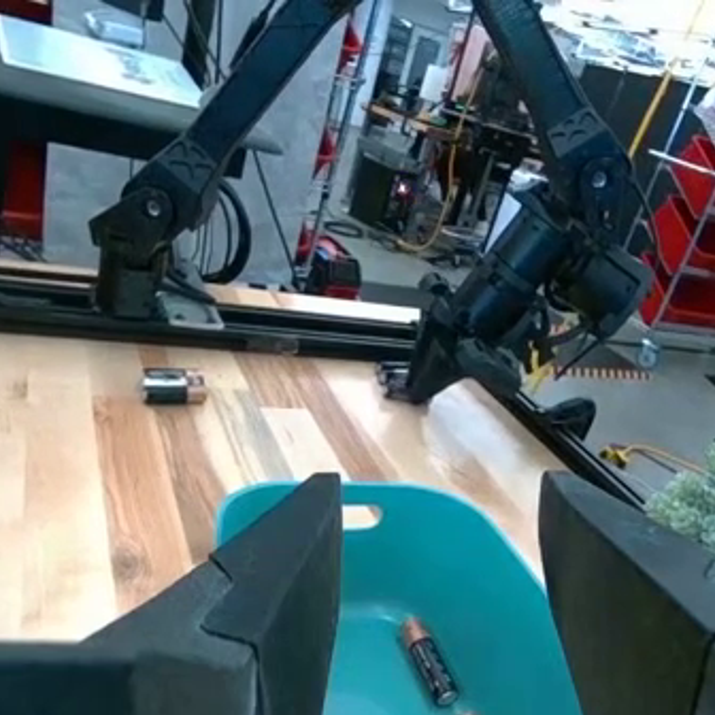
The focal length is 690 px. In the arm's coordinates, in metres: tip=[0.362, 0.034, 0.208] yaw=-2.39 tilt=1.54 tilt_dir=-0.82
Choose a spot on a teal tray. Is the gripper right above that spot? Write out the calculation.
Teal tray: pixel (435, 567)
Where the gripper would land: below the picture
Gap right in the picture ≈ 0.063 m
Gap up in the picture ≈ 0.219 m
Picture right, in the arm's axes = (cos(yaw), sin(yaw)) = (cos(-2.39), sin(-2.39)) = (-0.731, -0.683)
Picture up, in the arm's axes = (-sin(yaw), cos(yaw)) = (0.683, -0.731)
Move = gap right · picture right + gap up · picture up = 0.063 · (-0.731, -0.683) + 0.219 · (0.683, -0.731) = (0.104, -0.203) m
Target = tip + move = (0.362, 0.034) + (0.104, -0.203) = (0.466, -0.169) m
Distance to move = √(0.104² + (-0.203)²) = 0.228 m
Lined up (within 0.02 m)? 0.228 ≥ 0.02, so no
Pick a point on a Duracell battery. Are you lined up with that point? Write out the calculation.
Duracell battery: pixel (430, 667)
Where the gripper would land: below the picture
Gap right in the picture ≈ 0.065 m
Gap up in the picture ≈ 0.177 m
Picture right, in the arm's axes = (cos(yaw), sin(yaw)) = (cos(-2.39), sin(-2.39)) = (-0.731, -0.683)
Picture up, in the arm's axes = (-sin(yaw), cos(yaw)) = (0.683, -0.731)
Move = gap right · picture right + gap up · picture up = 0.065 · (-0.731, -0.683) + 0.177 · (0.683, -0.731) = (0.073, -0.174) m
Target = tip + move = (0.362, 0.034) + (0.073, -0.174) = (0.435, -0.140) m
Distance to move = √(0.073² + (-0.174)²) = 0.189 m
Lined up (within 0.02 m)? 0.189 ≥ 0.02, so no
